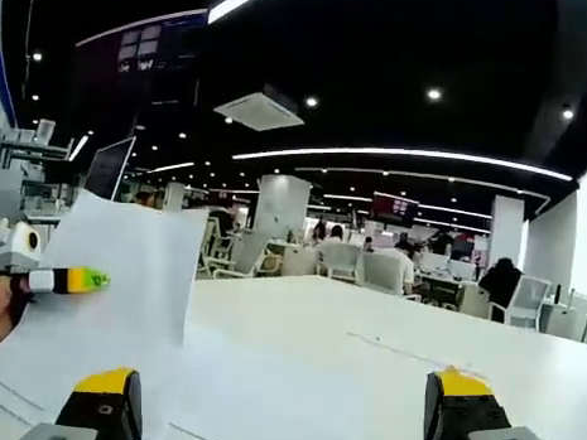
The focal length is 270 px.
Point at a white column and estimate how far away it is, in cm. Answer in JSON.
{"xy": [284, 196], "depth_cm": 522.2}
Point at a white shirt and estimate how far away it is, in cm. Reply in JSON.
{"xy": [407, 269], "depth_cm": 224.5}
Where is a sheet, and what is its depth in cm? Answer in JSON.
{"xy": [119, 341], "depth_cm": 21.7}
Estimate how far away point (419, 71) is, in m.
2.034
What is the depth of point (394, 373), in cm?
35.0
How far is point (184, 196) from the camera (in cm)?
494.6
